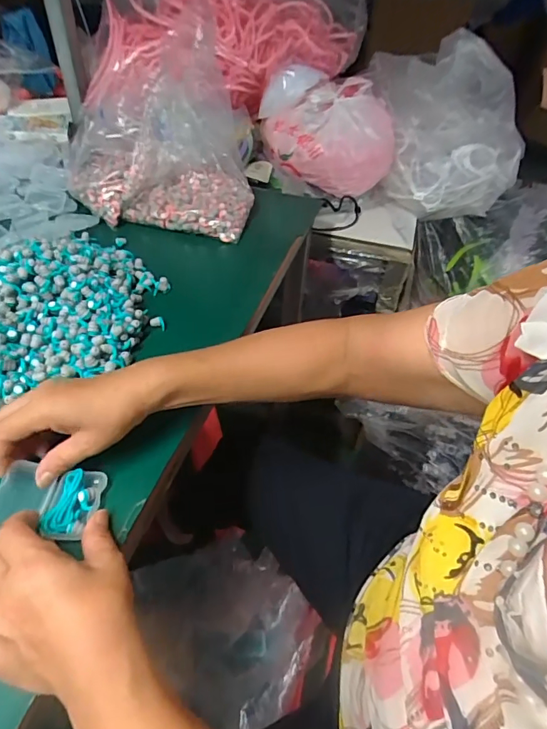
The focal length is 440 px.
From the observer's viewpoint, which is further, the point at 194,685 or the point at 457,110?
the point at 457,110

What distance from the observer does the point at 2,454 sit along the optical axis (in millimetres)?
326

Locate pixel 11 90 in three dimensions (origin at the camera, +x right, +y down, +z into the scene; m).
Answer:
(-0.486, -0.509, 0.809)

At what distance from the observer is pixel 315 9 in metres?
0.876

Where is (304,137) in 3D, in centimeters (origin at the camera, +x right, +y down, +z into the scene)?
(5.6, -40.8, 78.6)

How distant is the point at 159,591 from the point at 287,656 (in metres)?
0.246

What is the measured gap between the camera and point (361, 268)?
0.878 metres

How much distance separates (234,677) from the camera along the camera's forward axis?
2.211 feet

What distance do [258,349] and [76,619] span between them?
0.232 m

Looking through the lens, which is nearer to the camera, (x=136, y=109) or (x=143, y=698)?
(x=143, y=698)

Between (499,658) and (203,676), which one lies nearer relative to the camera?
(499,658)

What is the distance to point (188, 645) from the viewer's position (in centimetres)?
68.7

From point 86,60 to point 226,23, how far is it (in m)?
0.257

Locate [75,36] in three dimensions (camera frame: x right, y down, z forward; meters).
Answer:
(-0.331, -0.548, 0.729)

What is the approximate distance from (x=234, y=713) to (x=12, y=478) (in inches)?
21.22

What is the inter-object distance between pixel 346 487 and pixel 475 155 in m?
0.686

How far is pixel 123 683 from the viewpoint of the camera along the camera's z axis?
0.232 meters

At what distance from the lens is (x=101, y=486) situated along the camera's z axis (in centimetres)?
35.2

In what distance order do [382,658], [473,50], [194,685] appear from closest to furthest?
[382,658] → [194,685] → [473,50]

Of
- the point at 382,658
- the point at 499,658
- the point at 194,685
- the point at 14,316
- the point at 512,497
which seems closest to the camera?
the point at 499,658

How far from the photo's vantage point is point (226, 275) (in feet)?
2.292

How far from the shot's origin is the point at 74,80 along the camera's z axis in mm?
752

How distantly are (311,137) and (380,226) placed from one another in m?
0.219
